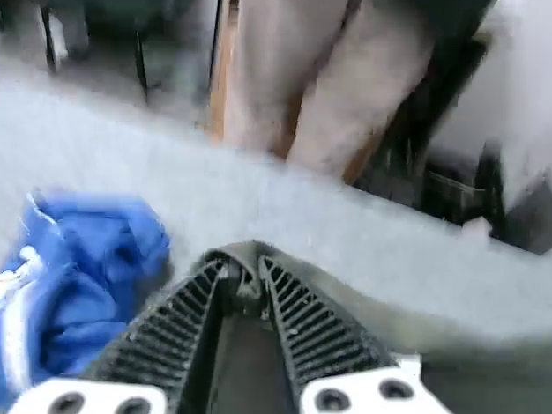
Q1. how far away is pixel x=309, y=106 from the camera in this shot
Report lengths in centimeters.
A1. 67.8

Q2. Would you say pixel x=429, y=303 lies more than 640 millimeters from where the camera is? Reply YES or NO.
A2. NO

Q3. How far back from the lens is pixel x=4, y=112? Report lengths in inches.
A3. 17.9

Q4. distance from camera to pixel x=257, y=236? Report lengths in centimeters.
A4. 40.6

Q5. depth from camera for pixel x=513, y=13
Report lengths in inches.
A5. 36.7

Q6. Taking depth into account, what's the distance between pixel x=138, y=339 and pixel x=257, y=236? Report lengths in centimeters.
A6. 31.8

